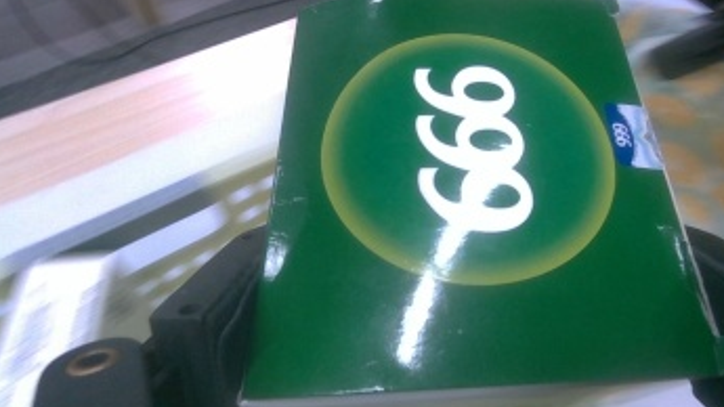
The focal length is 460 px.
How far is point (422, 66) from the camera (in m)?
0.079
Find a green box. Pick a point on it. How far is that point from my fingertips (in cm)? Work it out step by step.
Where the fingertips would meet: pixel (467, 244), depth ≈ 11.2 cm
Green box: pixel (479, 290), depth ≈ 6.6 cm
Ahead = object depth − fingertip depth = 6.6 − 11.2 = -4.6 cm
Right of the fingertips ≈ -0.3 cm
Down from the fingertips ≈ 0.4 cm
Straight-line distance = √(ahead² + right² + down²) = √((-4.6)² + (-0.3)² + 0.4²) = 4.6 cm
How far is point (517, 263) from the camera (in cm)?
6.7
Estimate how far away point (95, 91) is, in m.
0.356
